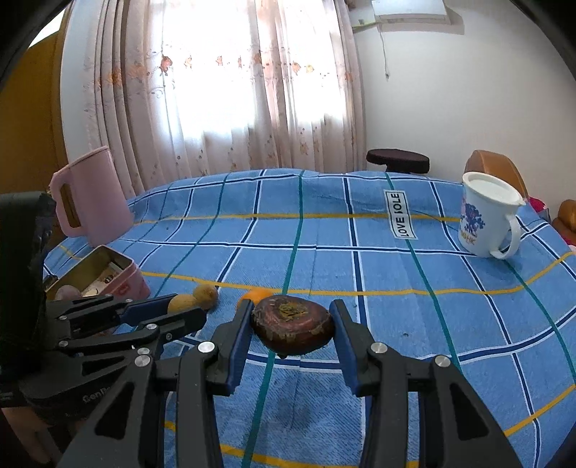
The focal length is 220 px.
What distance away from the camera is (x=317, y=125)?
1.644 m

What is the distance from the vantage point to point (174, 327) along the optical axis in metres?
0.120

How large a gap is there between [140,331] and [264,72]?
1.494 metres

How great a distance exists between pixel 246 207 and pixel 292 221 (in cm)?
9.1

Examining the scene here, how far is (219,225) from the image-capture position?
1.190 feet

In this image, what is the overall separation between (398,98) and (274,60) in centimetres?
141.3

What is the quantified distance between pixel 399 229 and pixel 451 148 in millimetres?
2165

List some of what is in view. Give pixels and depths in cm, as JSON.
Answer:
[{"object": "tan round fruit", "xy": [180, 302], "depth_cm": 15.2}, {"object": "pink tin", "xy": [125, 279], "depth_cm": 19.7}, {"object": "dark reddish-brown flattened fruit", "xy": [292, 324], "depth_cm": 9.9}, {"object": "orange", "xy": [256, 293], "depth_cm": 18.5}, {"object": "blue checked cloth", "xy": [396, 274], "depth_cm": 22.1}]

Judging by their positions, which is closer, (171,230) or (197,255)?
(197,255)

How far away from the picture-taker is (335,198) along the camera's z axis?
0.338 metres

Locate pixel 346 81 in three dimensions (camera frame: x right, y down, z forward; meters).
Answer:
(0.544, -1.609, 1.643)

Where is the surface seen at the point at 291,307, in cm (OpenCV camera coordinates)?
(0.1, 3.0, 10.9)

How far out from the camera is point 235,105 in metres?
1.107

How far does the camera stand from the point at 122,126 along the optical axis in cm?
68.5

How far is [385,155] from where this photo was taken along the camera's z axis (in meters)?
1.713

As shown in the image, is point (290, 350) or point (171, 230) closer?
point (290, 350)

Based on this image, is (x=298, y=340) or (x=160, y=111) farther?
(x=160, y=111)

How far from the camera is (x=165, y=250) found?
0.315 metres
